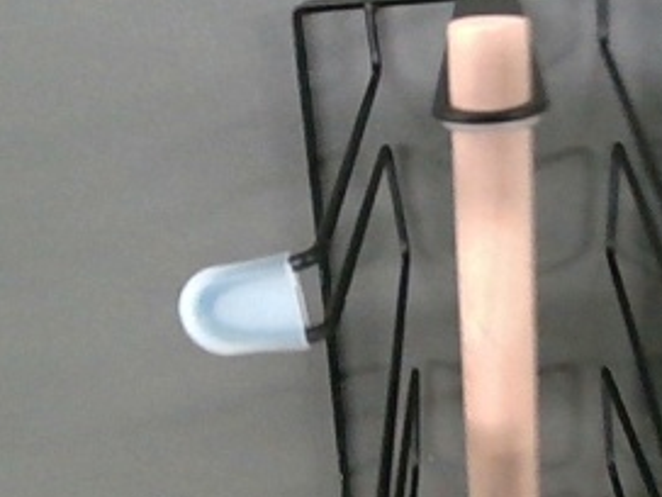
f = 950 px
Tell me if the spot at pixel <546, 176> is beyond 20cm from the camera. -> Yes
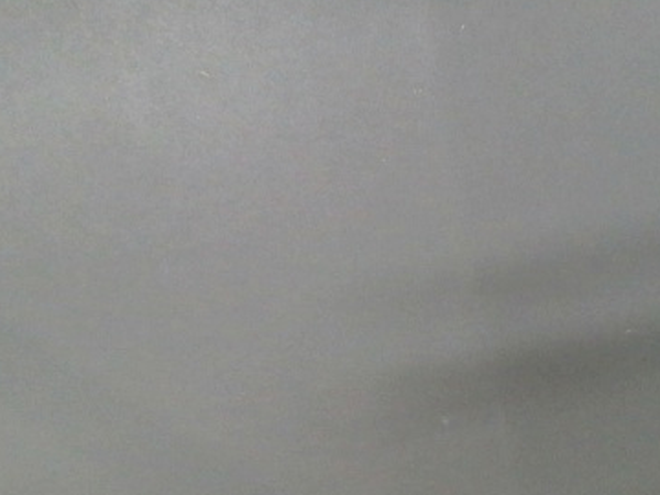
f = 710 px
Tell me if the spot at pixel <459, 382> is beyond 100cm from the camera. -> No
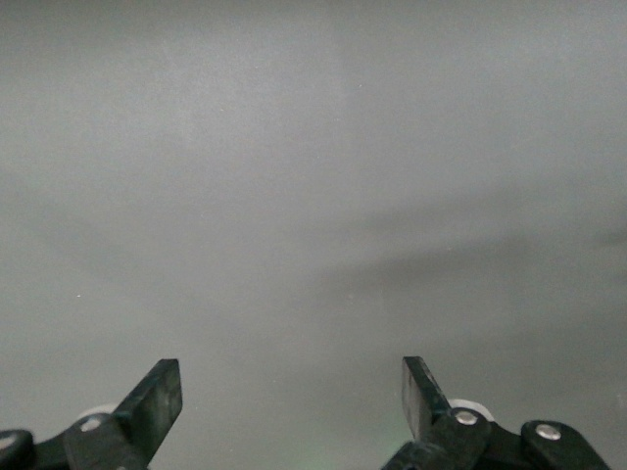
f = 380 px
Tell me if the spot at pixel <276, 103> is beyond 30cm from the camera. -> Yes
